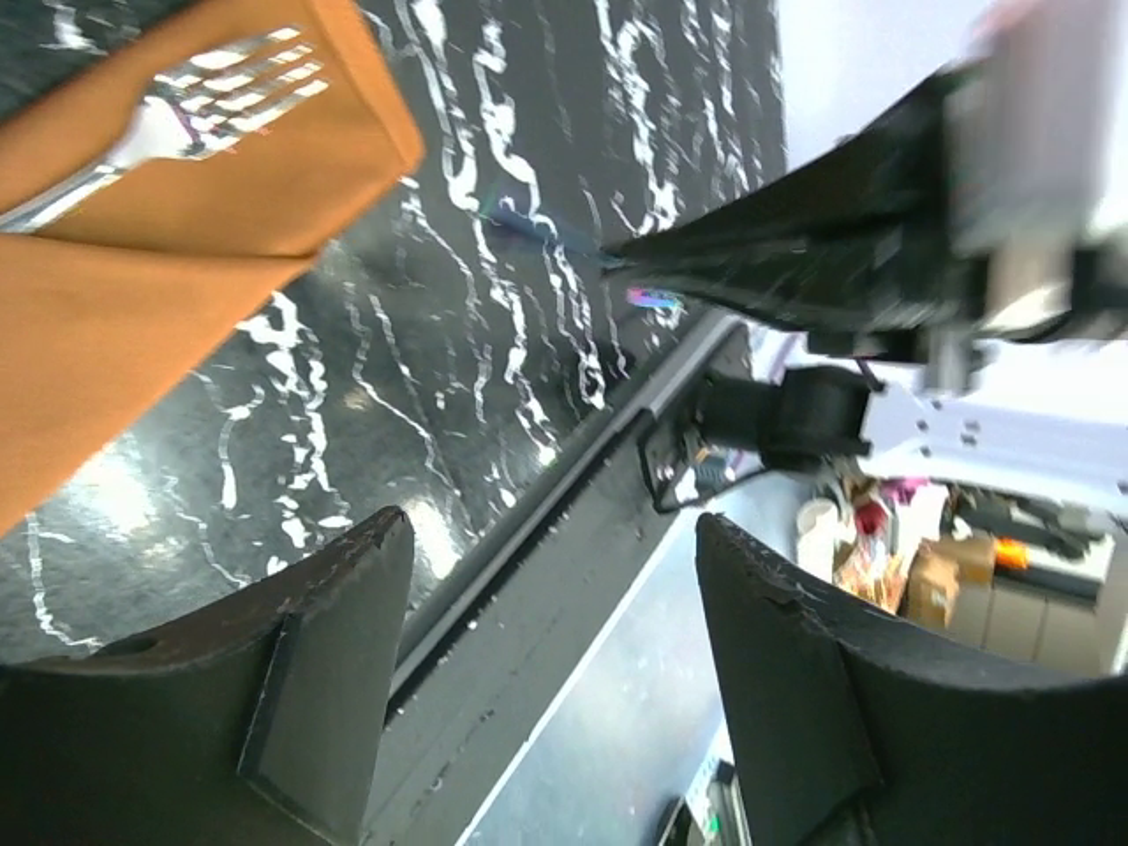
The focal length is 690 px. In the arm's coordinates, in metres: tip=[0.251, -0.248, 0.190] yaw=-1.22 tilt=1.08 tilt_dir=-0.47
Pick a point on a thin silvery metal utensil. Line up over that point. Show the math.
Thin silvery metal utensil: at (233, 89)
Where the gripper would land: (170, 416)
Offset right in the picture ≈ 0.025 m
Offset up in the picture ≈ 0.114 m
Picture right, in the arm's axes = (cos(yaw), sin(yaw)) = (cos(-1.22), sin(-1.22)) = (0.344, -0.939)
Picture up, in the arm's axes = (-sin(yaw), cos(yaw)) = (0.939, 0.344)
Move = offset right * picture right + offset up * picture up = 0.025 * (0.344, -0.939) + 0.114 * (0.939, 0.344) = (0.116, 0.016) m
Target = tip + move = (0.251, -0.248) + (0.116, 0.016) = (0.367, -0.232) m
Length of the move = sqrt(0.116^2 + 0.016^2) = 0.117 m
Lined up to begin with (within 0.02 m)? 0.117 >= 0.02, so no
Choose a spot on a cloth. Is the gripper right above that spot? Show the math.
Cloth: at (124, 295)
Where the gripper would land: (170, 416)
Offset right in the picture ≈ -0.020 m
Offset up in the picture ≈ 0.045 m
Picture right, in the arm's axes = (cos(yaw), sin(yaw)) = (cos(-1.22), sin(-1.22)) = (0.344, -0.939)
Picture up, in the arm's axes = (-sin(yaw), cos(yaw)) = (0.939, 0.344)
Move = offset right * picture right + offset up * picture up = -0.020 * (0.344, -0.939) + 0.045 * (0.939, 0.344) = (0.035, 0.034) m
Target = tip + move = (0.251, -0.248) + (0.035, 0.034) = (0.286, -0.214) m
Length of the move = sqrt(0.035^2 + 0.034^2) = 0.049 m
Lined up (within 0.02 m)? 0.049 >= 0.02, so no
